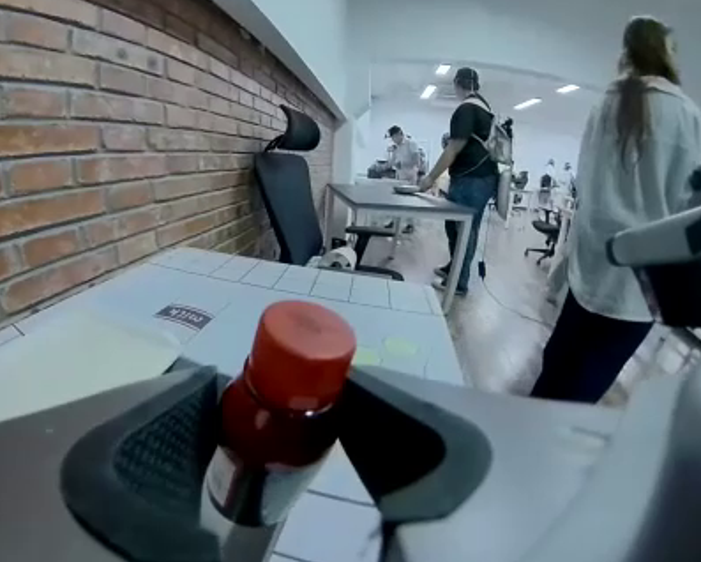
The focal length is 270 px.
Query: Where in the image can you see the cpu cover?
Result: Not in frame.
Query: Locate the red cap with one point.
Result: (292,372)
